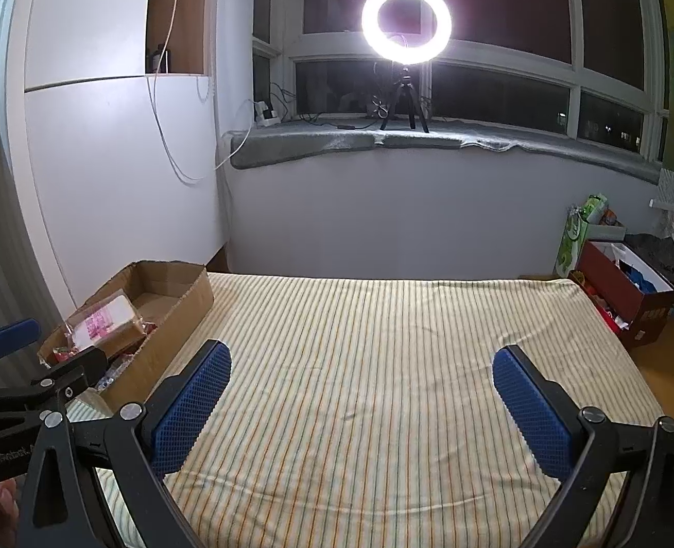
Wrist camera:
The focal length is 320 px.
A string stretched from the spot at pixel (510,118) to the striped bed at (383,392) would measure 1.584 m.
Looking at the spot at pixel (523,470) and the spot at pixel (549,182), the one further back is the spot at pixel (549,182).
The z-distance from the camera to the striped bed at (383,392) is 0.315 m.
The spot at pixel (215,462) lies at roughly 0.240 m from the camera.
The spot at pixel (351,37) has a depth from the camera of 1.194 m.
